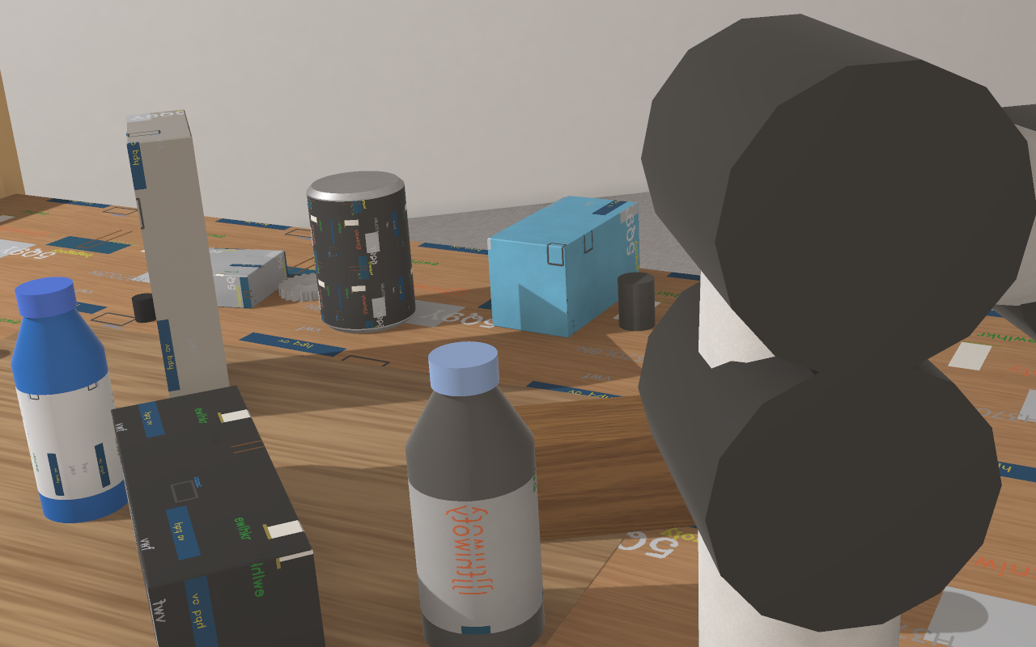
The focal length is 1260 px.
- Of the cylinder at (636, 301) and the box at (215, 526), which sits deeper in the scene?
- I think the cylinder.
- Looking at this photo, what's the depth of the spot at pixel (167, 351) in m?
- 0.806 m, roughly.
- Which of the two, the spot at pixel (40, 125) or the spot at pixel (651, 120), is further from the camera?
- The spot at pixel (40, 125) is further.
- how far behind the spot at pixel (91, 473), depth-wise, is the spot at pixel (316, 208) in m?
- Looks like 0.231 m.
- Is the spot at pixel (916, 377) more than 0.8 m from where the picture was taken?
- no
